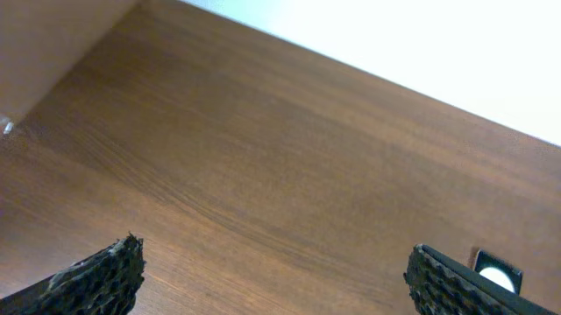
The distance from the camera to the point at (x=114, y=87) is 544 millimetres.
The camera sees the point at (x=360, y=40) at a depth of 550 millimetres.
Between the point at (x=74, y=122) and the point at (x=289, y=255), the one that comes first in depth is the point at (x=289, y=255).
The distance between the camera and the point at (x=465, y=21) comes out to 445 millimetres.
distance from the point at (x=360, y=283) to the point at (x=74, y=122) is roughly 560 millimetres
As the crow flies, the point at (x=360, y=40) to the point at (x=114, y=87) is 484 millimetres.
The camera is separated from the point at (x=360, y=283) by 430 millimetres.
